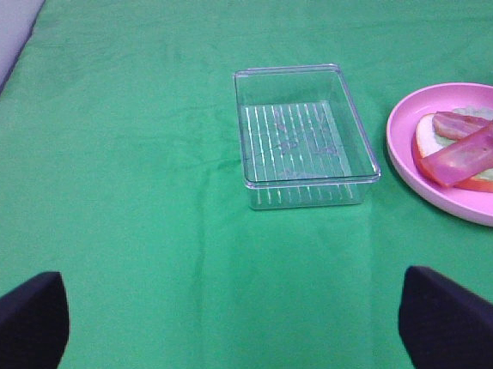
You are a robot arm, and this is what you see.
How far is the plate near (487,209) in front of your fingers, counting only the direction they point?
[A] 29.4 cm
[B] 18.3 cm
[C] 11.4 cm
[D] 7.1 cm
[A]
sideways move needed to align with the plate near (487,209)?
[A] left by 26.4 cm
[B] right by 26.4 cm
[B]
